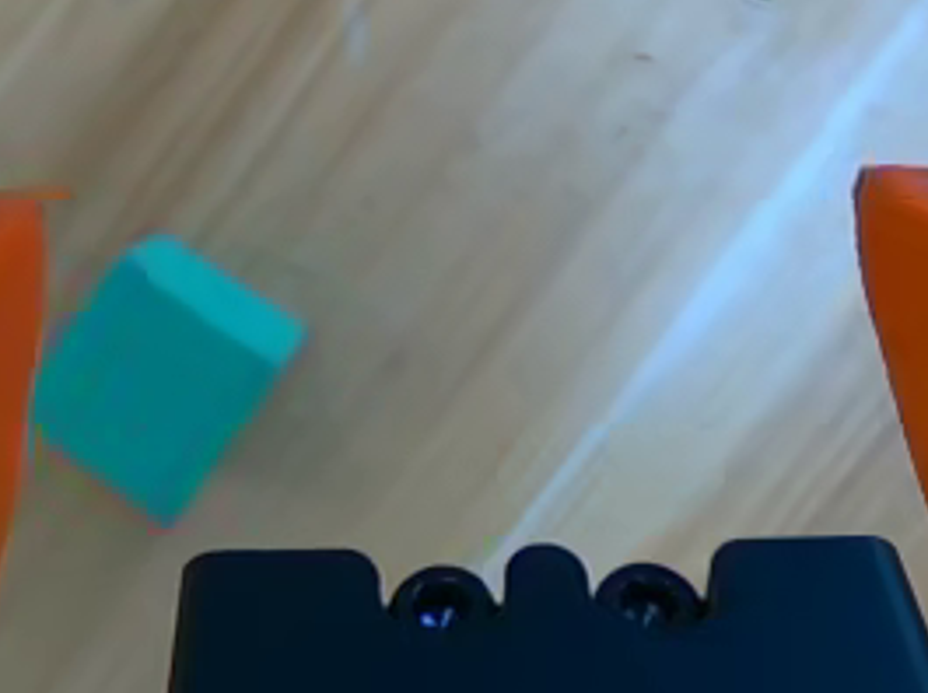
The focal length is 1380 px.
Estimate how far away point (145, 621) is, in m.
0.32
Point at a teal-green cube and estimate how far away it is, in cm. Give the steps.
Location: (155, 372)
Edges: (78, 313), (241, 429)
Apparent span = sqrt((241 - 78)**2 + (429 - 313)**2) = 200 px
True span ~ 4.0 cm
Distance = focal length * true span / apparent span = 1380 * 4.0 / 200 = 27.6 cm
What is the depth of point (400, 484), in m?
0.31
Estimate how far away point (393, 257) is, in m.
0.31
